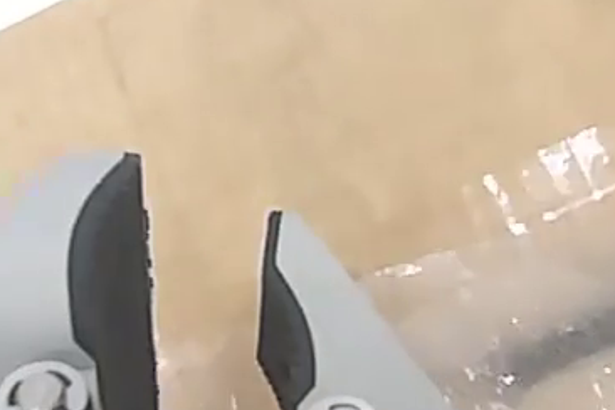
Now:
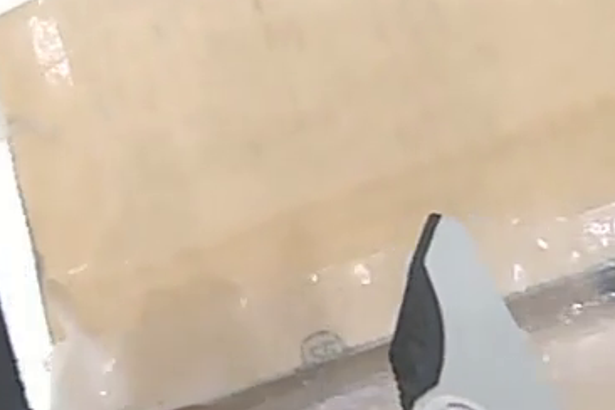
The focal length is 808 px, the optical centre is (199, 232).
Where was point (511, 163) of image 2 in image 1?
[392, 247]
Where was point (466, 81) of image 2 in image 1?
[342, 157]
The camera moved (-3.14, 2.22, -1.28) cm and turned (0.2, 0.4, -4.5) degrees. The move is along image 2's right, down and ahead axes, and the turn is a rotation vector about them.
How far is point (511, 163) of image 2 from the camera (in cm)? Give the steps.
In image 1: (392, 247)
Lens distortion: small
Without the rotation = (392, 247) rotated by (-0.2, -0.4, 4.5) degrees = (384, 265)
Shift in x = 384 - 511 = -127 px
Pixels from centre = 384 - 199 = 185 px
Depth = (focal length * move right - pixels from centre * move ahead) / shift = (808 * (-3.14) - 185 * (-1.28)) / (-127) = (-2537.12 - (-236.8)) / (-127) = -2300.32 / (-127) = 18.1 cm
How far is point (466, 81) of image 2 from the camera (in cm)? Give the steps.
In image 1: (342, 157)
Lens distortion: small
Without the rotation = (342, 157) rotated by (-0.2, -0.4, 4.5) degrees = (341, 171)
Shift in x = 341 - 466 = -125 px
Pixels from centre = 341 - 199 = 142 px
Depth = (focal length * move right - pixels from centre * move ahead) / shift = (808 * (-3.14) - 142 * (-1.28)) / (-125) = (-2537.12 - (-181.76)) / (-125) = -2355.36 / (-125) = 18.8 cm
